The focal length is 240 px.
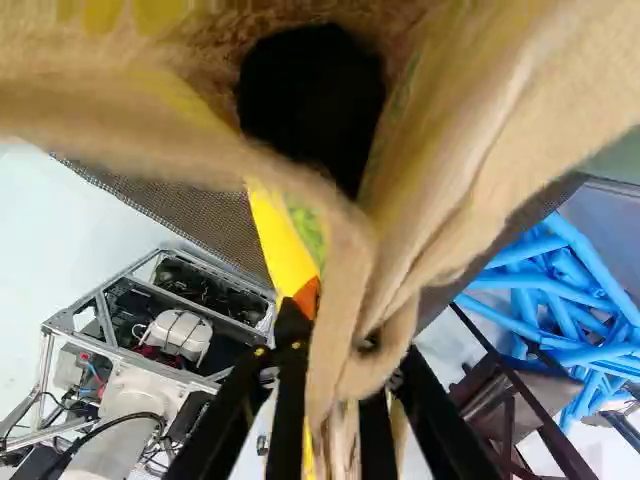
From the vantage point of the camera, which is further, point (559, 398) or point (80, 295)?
point (80, 295)

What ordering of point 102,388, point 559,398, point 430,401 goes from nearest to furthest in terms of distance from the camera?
point 430,401 → point 102,388 → point 559,398

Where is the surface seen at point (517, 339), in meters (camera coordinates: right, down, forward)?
(1.043, 0.506, 1.314)

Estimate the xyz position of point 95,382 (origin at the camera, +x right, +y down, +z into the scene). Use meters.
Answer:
(-0.705, 0.403, 0.694)

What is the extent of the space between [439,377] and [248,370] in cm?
175.7

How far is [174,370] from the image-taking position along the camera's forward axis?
0.610 meters

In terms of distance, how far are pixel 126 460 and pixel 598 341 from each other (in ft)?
6.496

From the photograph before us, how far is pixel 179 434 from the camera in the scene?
27.51 inches

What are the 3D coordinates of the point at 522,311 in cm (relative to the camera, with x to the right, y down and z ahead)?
(91.4, 29.9, 112.4)

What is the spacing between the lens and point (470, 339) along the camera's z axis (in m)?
1.398

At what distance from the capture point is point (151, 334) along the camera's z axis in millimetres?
694

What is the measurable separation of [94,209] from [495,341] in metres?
2.147

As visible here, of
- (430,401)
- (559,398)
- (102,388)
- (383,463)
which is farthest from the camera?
(559,398)

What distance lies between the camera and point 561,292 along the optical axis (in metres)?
1.028

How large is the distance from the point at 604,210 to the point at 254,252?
100.7cm

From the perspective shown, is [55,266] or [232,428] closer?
[232,428]

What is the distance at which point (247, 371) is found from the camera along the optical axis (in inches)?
4.46

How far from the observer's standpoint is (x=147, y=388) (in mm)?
592

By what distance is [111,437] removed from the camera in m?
0.495

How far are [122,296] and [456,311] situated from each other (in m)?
1.300

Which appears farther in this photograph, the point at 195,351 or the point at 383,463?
the point at 195,351

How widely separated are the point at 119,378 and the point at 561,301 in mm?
1674

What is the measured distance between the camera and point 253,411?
4.66 inches
